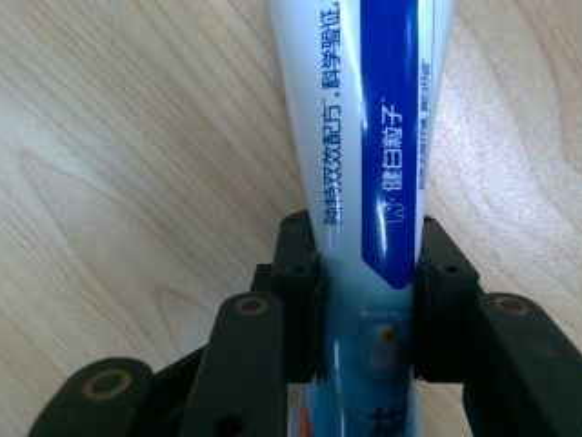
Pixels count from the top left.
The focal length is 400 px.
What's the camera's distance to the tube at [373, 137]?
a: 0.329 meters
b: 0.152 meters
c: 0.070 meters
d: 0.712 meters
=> c: 0.070 meters
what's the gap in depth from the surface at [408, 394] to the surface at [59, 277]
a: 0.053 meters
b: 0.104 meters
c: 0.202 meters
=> a: 0.053 meters
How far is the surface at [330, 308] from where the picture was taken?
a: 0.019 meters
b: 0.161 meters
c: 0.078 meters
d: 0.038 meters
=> c: 0.078 meters
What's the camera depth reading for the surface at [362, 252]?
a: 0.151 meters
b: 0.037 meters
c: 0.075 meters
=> c: 0.075 meters
